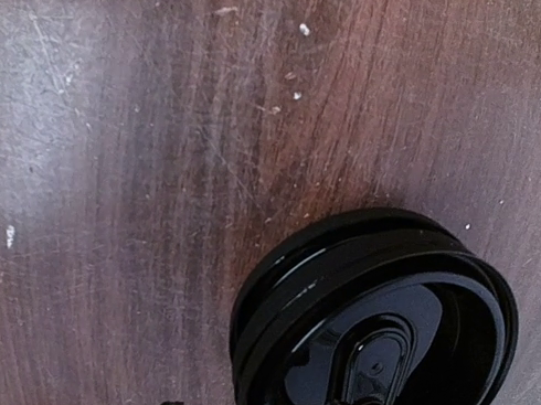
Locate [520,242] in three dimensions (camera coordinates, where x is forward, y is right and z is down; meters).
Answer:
(0.144, 0.114, 0.016)

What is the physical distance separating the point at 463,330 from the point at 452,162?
0.060 m

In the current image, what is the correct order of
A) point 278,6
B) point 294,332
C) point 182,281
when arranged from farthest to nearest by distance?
point 182,281 > point 278,6 > point 294,332

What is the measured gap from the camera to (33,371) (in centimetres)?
13.1

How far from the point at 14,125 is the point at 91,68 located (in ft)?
0.109

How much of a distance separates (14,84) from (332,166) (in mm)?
110

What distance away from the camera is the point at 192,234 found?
4.84 inches

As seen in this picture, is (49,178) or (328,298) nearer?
(328,298)

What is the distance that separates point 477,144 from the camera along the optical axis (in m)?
0.127

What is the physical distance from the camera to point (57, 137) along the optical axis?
107 millimetres

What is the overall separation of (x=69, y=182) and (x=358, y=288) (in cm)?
9.5

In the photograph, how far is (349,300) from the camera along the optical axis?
0.086 m

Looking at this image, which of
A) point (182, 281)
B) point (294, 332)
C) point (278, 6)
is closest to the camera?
point (294, 332)

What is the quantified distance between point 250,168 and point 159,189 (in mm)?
30

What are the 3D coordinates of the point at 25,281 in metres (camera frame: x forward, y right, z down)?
(0.119, -0.093, 0.029)

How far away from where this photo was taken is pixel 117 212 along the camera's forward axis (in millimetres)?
117

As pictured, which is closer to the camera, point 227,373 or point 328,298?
point 328,298

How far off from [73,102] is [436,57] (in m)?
0.122

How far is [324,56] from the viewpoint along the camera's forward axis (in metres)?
0.112

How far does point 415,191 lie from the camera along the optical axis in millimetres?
129

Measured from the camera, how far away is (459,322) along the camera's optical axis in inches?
4.37

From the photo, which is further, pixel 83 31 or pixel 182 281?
pixel 182 281

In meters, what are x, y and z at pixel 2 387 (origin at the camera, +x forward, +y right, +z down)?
(0.133, -0.129, 0.089)
